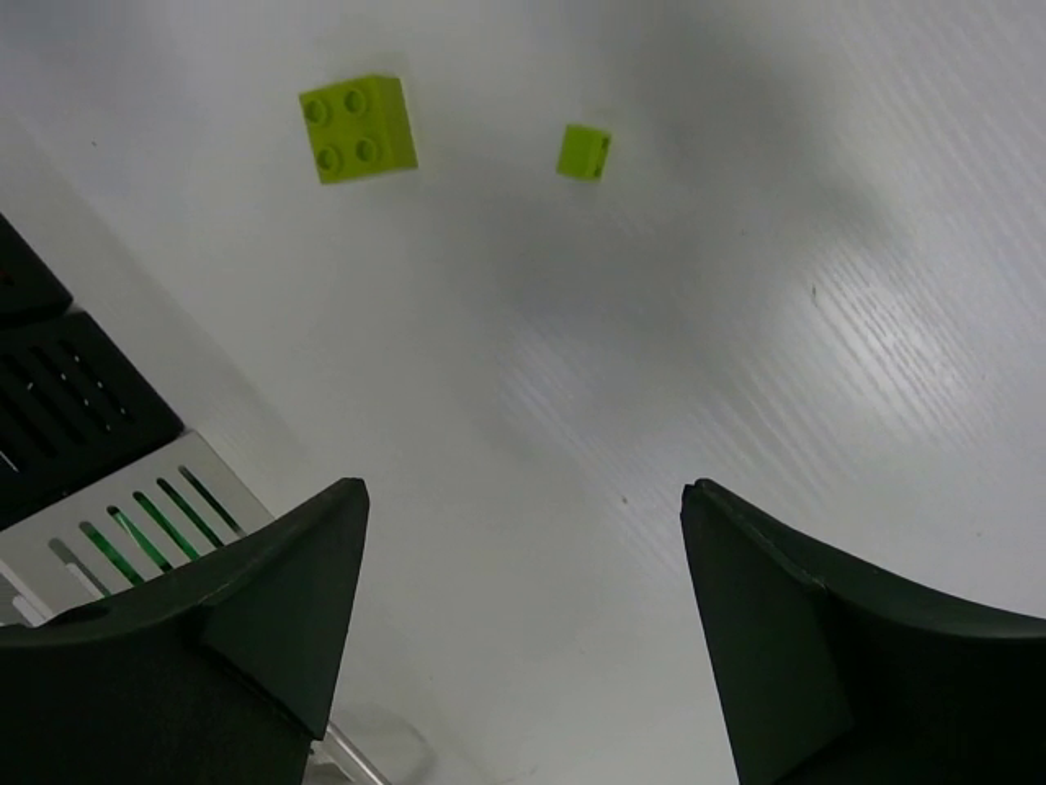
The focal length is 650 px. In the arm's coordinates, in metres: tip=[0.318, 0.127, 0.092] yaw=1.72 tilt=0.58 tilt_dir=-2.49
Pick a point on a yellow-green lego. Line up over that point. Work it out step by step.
Yellow-green lego: pixel (357, 121)
Going straight down, the gripper lands at: (609, 363)
Error right in the picture ≈ -0.088 m
Error up in the picture ≈ 0.085 m
Picture right, in the arm's axes = (cos(yaw), sin(yaw)) = (cos(1.72), sin(1.72)) = (-0.149, 0.989)
Picture up, in the arm's axes = (-sin(yaw), cos(yaw)) = (-0.989, -0.149)
Move = error right · picture right + error up · picture up = -0.088 · (-0.149, 0.989) + 0.085 · (-0.989, -0.149) = (-0.071, -0.100) m
New position = tip + move = (0.318, 0.127) + (-0.071, -0.100) = (0.247, 0.027) m
Length of the move = √((-0.071)² + (-0.100)²) = 0.123 m
Lined up already (within 0.02 m)? 0.123 ≥ 0.02, so no
